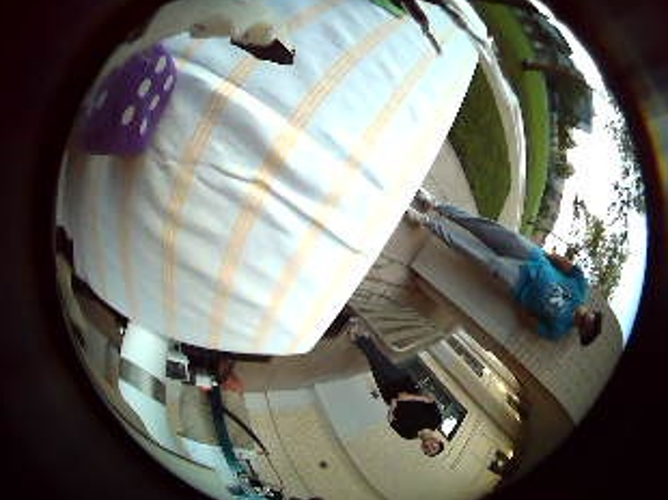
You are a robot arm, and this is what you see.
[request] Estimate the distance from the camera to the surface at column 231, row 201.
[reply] 11.8 centimeters
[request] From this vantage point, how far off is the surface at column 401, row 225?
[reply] 126.2 centimeters
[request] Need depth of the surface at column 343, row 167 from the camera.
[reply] 13.8 centimeters
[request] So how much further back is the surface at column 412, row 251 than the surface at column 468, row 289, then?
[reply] 44.9 centimeters
